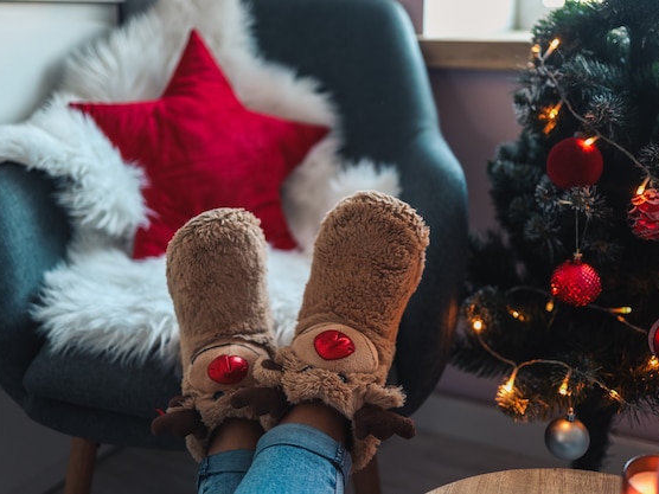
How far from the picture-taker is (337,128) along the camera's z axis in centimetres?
134

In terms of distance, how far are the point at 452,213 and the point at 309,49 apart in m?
0.52

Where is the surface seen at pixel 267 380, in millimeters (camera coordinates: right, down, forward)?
(-64, 137, 768)

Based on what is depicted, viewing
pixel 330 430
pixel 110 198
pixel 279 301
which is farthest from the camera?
pixel 110 198

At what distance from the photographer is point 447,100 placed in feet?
4.72

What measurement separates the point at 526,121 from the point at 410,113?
1.06 feet

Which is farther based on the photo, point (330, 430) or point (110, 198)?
point (110, 198)

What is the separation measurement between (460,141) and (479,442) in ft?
1.96

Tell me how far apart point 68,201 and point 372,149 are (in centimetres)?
52

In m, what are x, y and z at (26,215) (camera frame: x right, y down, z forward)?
(-0.44, -0.05, 1.09)

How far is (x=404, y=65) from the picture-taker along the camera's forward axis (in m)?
1.29

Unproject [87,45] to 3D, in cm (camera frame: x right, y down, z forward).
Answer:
(-47, -39, 144)

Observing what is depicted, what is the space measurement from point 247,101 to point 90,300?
49cm

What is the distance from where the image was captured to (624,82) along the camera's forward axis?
35.7 inches

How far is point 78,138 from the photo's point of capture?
1203 millimetres

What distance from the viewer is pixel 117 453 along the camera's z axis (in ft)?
4.79

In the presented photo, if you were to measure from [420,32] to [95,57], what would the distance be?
1.98 feet

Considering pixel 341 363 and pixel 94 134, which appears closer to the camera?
pixel 341 363

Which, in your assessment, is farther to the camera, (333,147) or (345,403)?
(333,147)

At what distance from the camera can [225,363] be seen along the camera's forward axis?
2.63 ft

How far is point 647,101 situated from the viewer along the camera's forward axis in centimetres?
92

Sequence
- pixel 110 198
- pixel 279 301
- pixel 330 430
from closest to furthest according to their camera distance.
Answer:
pixel 330 430, pixel 279 301, pixel 110 198

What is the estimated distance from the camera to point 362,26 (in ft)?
4.37
